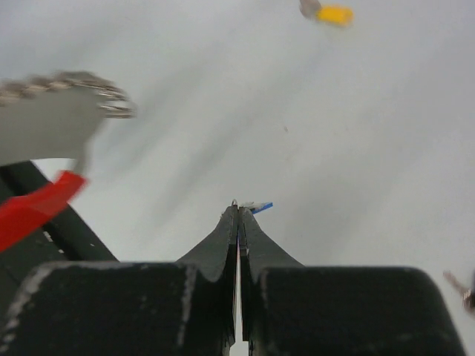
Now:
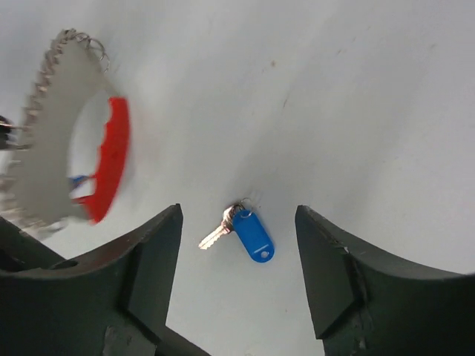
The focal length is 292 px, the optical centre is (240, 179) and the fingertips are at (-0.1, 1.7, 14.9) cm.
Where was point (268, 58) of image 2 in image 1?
[283, 125]
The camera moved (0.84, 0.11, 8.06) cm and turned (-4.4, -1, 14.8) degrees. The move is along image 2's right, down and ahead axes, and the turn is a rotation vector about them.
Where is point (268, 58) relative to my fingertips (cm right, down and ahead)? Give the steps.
In image 1: (283, 125)
Lens distortion: too large to triangulate
Depth ≈ 25.7 cm
Right of the camera ≈ 2.4 cm
Down from the camera ≈ -10.8 cm
Offset = (right, down, depth) - fingertips = (2.4, -10.8, 25.7) - (-0.1, 1.7, 14.9) = (2.5, -12.5, 10.8) cm
Would the fingertips close on that exact spot? no
